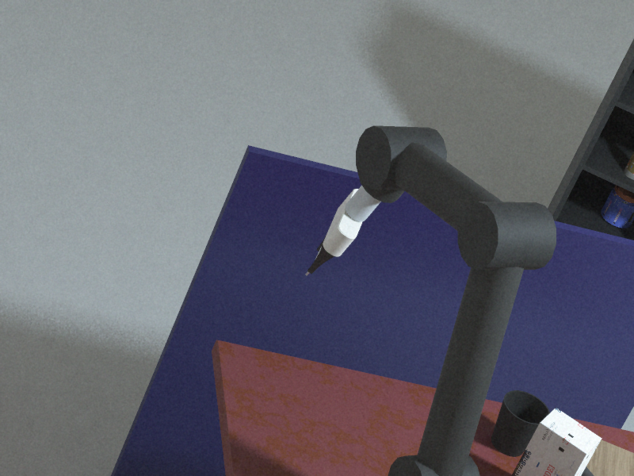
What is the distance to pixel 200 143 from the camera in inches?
234.96

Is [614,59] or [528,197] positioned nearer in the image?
[528,197]

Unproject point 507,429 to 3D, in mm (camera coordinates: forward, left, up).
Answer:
(4131, -332, -334)

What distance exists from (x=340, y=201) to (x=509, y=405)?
0.474 metres

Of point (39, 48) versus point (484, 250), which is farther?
point (39, 48)

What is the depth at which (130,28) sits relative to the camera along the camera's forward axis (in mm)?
6306

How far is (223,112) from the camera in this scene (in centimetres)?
613.2

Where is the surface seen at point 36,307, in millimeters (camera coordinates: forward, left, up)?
(5187, 613, -152)

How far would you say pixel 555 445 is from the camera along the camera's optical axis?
13.067 ft

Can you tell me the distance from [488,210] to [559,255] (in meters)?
0.809

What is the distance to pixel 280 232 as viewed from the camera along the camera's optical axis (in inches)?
168.47

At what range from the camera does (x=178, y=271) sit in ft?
18.003

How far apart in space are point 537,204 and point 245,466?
0.661 m

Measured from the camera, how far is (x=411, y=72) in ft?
21.888

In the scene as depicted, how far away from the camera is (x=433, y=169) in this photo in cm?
379.4

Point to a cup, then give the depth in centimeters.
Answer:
(517, 422), 411.0 centimeters

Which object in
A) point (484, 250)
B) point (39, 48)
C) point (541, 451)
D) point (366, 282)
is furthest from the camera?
point (39, 48)

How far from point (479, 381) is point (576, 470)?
372 millimetres
